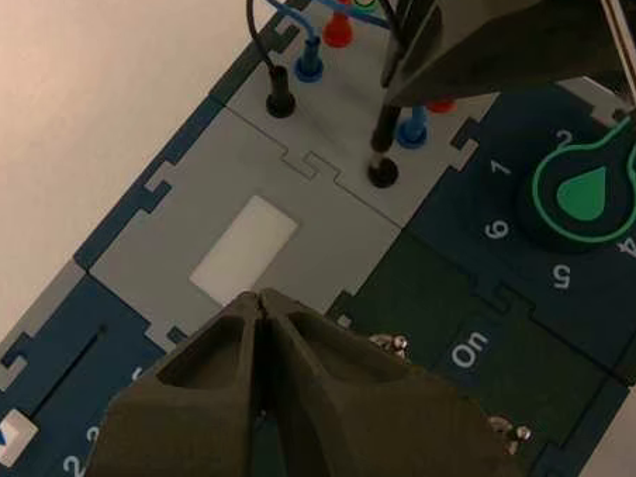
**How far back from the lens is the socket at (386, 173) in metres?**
0.28 metres

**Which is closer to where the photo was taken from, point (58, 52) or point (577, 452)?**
point (577, 452)

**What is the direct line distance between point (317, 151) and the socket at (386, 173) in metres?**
0.03 metres

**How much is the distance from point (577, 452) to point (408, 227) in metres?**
0.11 metres

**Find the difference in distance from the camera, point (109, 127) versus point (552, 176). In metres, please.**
0.10 metres

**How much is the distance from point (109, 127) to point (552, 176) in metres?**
0.25 metres

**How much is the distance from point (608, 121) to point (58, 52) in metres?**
0.32 metres

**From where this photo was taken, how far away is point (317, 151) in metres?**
0.28 metres

